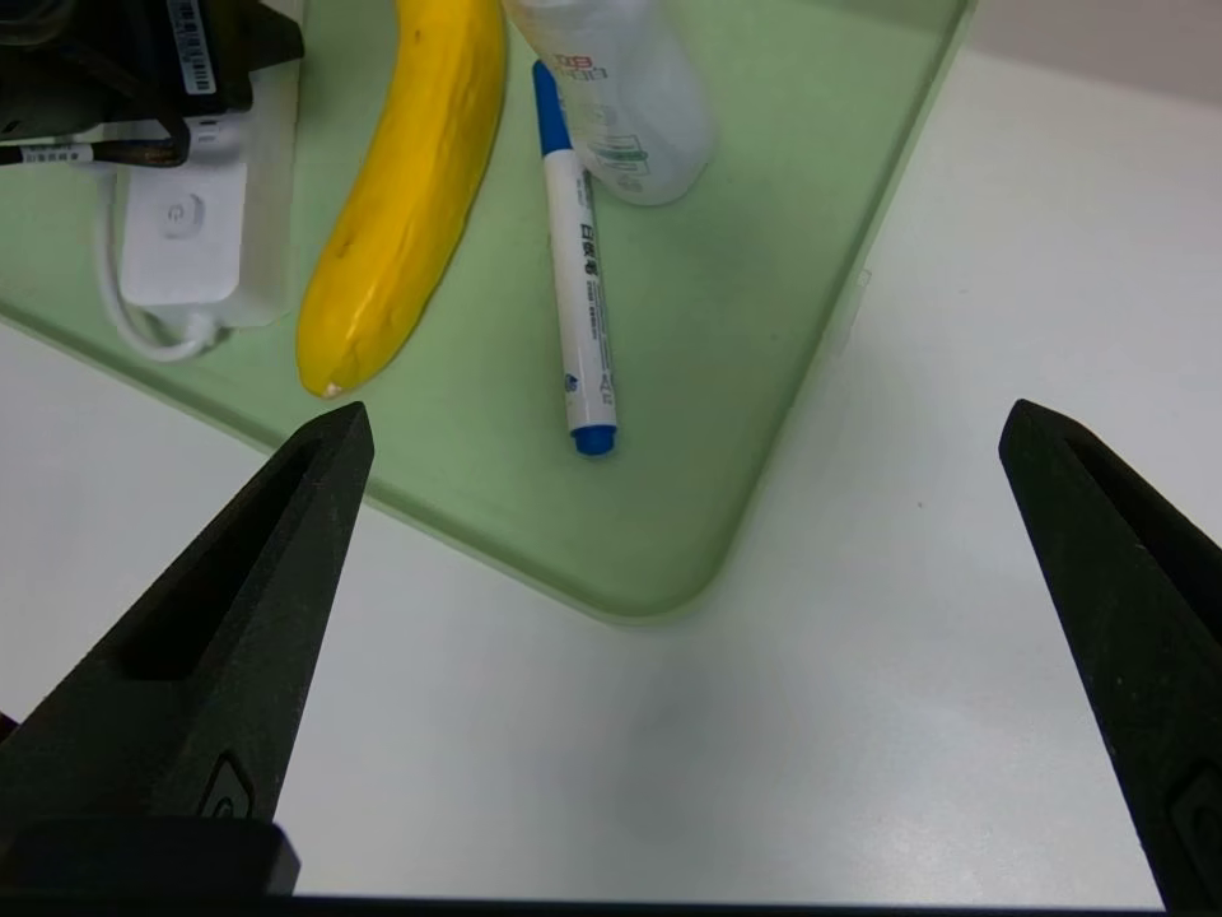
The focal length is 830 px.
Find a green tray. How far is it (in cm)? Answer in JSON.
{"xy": [733, 263], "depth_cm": 28.6}
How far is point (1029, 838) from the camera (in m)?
0.243
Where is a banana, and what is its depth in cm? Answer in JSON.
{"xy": [399, 227], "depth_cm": 27.9}
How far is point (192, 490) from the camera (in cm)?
32.4
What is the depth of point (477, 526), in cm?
29.4
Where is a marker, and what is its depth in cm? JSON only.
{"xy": [574, 250], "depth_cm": 28.4}
